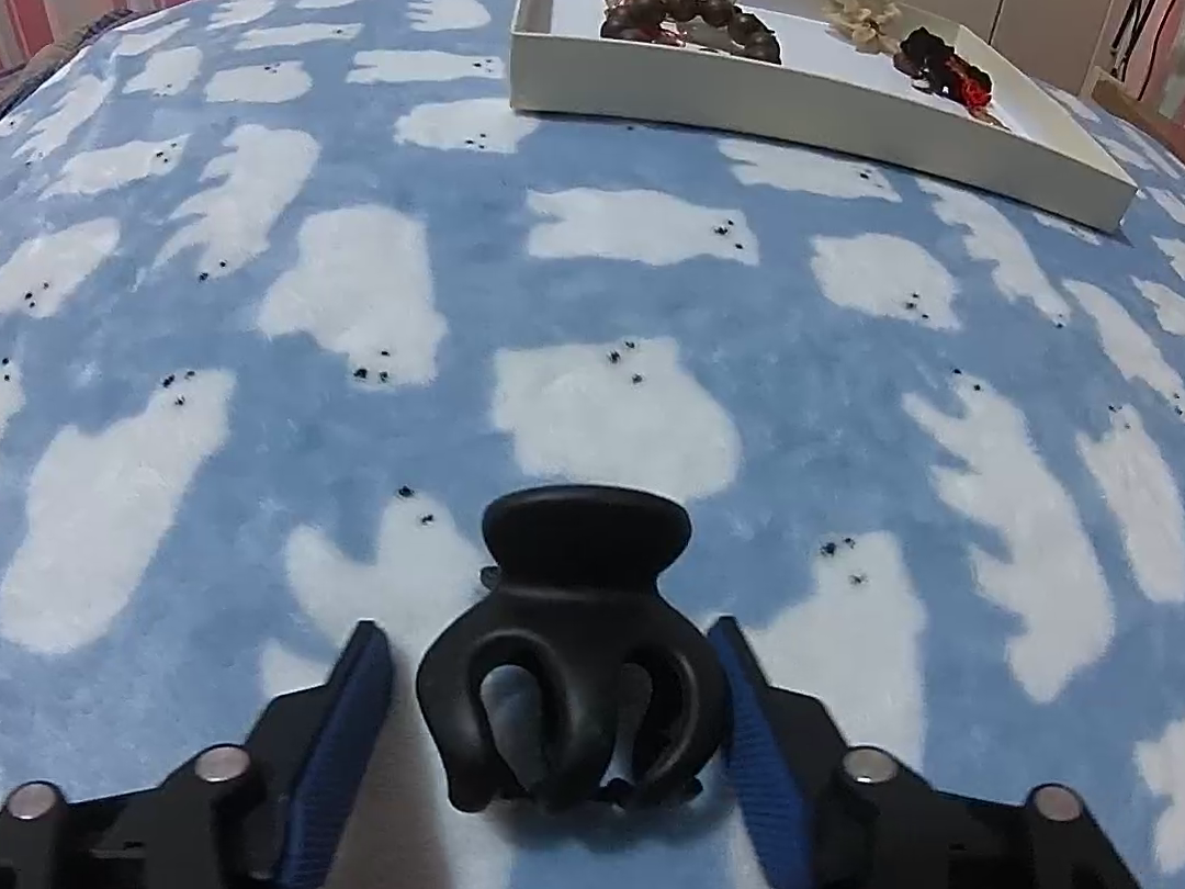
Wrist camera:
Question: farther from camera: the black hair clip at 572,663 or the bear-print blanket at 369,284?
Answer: The bear-print blanket

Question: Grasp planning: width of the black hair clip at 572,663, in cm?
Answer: 4.4 centimetres

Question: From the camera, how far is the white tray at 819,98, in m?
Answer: 0.233 metres

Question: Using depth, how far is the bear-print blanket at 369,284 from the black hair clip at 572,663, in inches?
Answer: 5.2 inches

